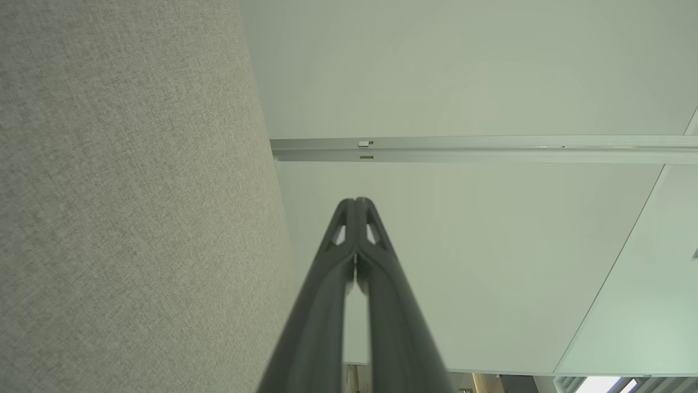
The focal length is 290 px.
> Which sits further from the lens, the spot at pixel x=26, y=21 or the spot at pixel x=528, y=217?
The spot at pixel x=528, y=217
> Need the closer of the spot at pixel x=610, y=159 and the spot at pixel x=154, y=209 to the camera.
The spot at pixel x=154, y=209
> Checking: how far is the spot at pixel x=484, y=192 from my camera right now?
Approximately 72.2 centimetres
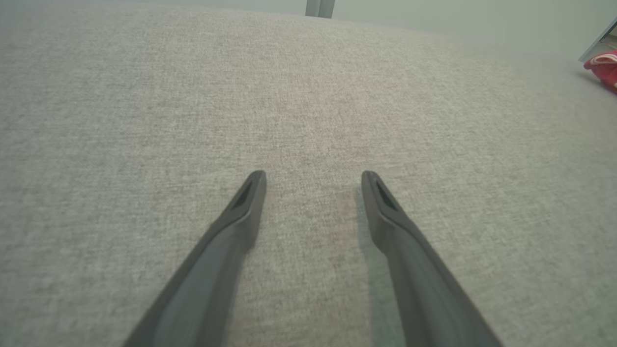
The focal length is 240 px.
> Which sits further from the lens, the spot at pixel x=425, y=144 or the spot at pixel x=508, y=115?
The spot at pixel x=508, y=115
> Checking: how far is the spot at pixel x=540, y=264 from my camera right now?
Approximately 10.1 centimetres
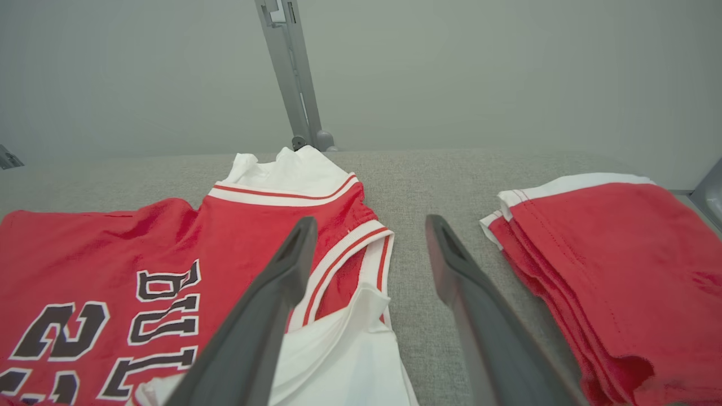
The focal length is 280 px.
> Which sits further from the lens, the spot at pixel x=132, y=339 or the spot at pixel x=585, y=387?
The spot at pixel x=132, y=339
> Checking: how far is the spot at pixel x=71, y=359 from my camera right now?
Approximately 17.1 centimetres
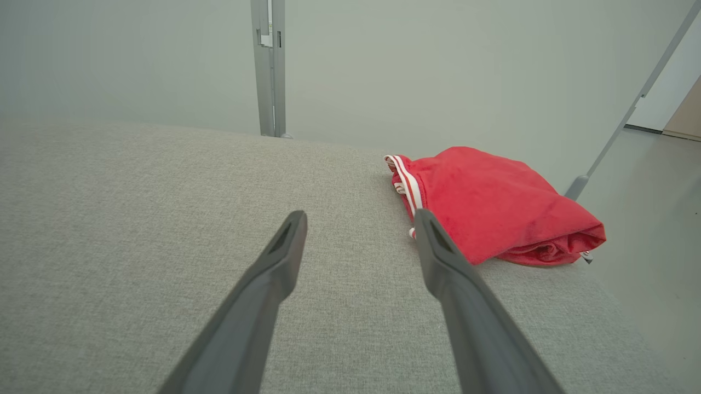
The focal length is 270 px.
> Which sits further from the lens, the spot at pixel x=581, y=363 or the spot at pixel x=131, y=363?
The spot at pixel x=581, y=363
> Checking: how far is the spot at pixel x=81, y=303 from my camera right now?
Approximately 19.0 centimetres
